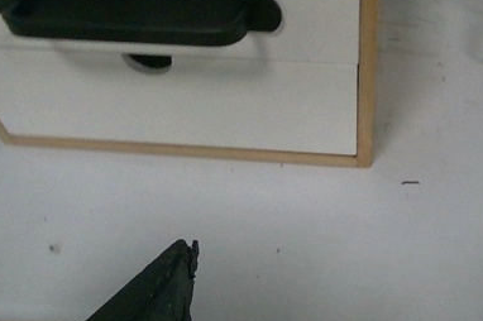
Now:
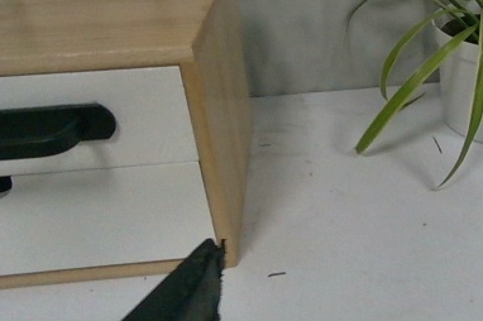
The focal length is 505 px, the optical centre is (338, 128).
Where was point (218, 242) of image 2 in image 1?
[358, 143]
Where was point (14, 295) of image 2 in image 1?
[162, 162]
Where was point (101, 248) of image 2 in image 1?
[245, 133]
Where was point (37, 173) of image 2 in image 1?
[197, 56]
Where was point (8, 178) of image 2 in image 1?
[169, 58]
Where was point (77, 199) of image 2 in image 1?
[231, 85]
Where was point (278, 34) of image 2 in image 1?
out of view
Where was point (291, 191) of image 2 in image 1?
[423, 95]
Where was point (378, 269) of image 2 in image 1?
out of view
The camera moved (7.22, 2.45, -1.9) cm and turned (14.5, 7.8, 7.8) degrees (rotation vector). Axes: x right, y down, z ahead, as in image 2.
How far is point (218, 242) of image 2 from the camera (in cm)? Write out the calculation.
Match in image 1: (358, 143)
Lens distortion: small
Without the rotation = (358, 143) rotated by (-14.5, -7.8, -7.8) degrees = (299, 277)
Parallax in x = 299 - 218 = 81 px
Pixels from centre = 299 - 338 = -39 px
Depth = (focal length × move right - pixels from centre × move ahead) / parallax = (505 × 7.22 - (-39) × (-1.9)) / 81 = (3646.1 - 74.1) / 81 = 3572 / 81 = 44.1 cm
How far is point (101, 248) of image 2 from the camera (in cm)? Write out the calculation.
Match in image 1: (245, 133)
Lens distortion: small
Without the rotation = (245, 133) rotated by (-14.5, -7.8, -7.8) degrees = (177, 285)
Parallax in x = 177 - 101 = 76 px
Pixels from centre = 177 - 338 = -161 px
Depth = (focal length × move right - pixels from centre × move ahead) / parallax = (505 × 7.22 - (-161) × (-1.9)) / 76 = (3646.1 - 305.9) / 76 = 3340.2 / 76 = 43.9 cm
